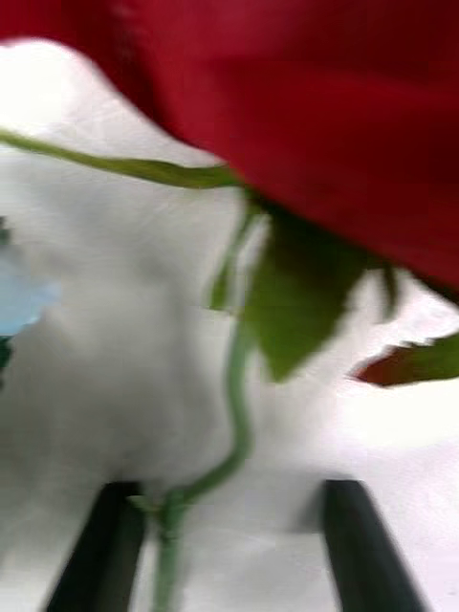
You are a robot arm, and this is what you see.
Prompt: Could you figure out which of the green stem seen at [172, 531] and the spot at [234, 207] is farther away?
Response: the green stem seen at [172, 531]

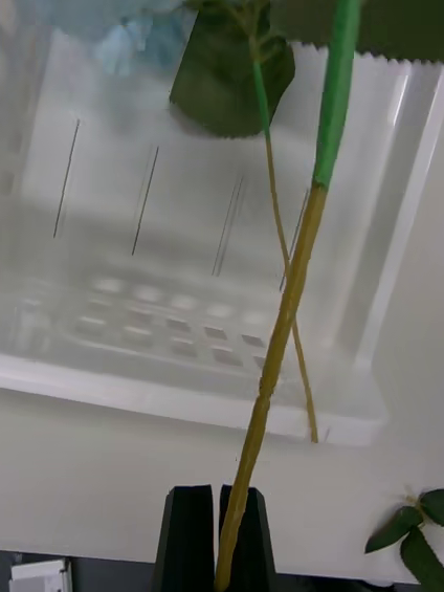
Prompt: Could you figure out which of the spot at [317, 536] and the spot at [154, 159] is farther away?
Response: the spot at [317, 536]

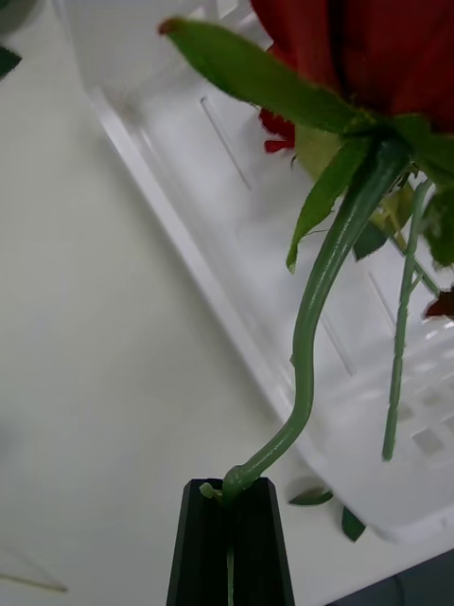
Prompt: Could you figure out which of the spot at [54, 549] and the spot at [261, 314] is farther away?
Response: the spot at [54, 549]

